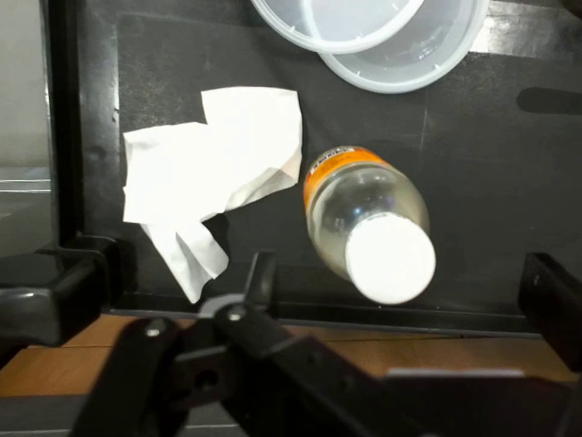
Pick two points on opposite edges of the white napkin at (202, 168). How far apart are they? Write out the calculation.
Real size ≈ 13.1 cm
Endpoints: (146, 233), (274, 88)
Apparent size = √((274 − 146)² + (233 − 88)²) = 193 px
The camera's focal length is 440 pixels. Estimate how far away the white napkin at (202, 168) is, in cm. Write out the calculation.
Distance from the camera = focal length × real size ÷ apparent size = 440 × 13.1 ÷ 193 = 29.9 cm
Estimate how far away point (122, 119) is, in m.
0.30
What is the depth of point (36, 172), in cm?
106.7
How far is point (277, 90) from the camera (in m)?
0.29
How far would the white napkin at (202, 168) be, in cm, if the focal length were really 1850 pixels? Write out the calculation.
Distance from the camera = focal length × real size ÷ apparent size = 1850 × 13.1 ÷ 193 = 125.6 cm
